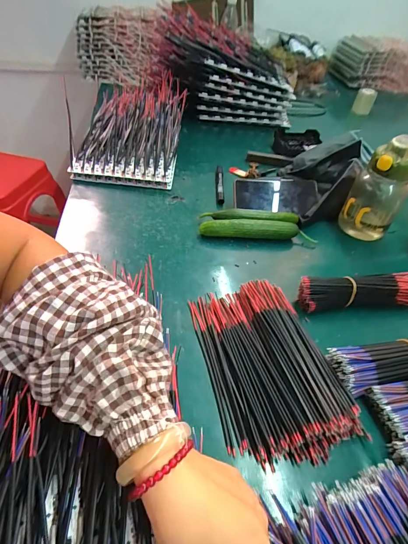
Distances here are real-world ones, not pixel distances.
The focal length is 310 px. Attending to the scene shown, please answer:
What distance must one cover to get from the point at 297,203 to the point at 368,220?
12.8 cm

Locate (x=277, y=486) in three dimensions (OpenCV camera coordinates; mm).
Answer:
(69, 201, 293)

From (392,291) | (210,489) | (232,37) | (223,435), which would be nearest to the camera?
(210,489)

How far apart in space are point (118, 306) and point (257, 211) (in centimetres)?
38.1

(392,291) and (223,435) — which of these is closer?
(223,435)

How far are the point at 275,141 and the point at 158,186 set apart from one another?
0.35 metres

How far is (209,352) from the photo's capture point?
0.38 metres

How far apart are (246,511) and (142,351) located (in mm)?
136

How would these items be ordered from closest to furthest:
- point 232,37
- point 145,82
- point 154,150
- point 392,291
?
point 392,291
point 154,150
point 232,37
point 145,82

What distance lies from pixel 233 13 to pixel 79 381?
1.44 m

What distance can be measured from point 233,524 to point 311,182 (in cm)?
56.4

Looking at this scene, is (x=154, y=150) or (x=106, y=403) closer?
(x=106, y=403)

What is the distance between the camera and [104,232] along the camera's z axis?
520 mm

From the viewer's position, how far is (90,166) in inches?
24.29

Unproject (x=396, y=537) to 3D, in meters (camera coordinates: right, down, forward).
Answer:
(0.151, 0.208, 0.247)

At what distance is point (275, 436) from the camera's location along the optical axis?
1.039ft

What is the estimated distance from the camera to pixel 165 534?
0.20m

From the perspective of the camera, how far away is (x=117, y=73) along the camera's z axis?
100.2 cm

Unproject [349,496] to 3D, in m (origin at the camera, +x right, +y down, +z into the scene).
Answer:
(0.124, 0.193, 0.269)

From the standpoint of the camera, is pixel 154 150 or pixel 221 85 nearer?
pixel 154 150

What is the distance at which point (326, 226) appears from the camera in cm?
60.9

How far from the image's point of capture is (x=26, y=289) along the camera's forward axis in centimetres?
25.9

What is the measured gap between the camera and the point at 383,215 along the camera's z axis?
0.54m
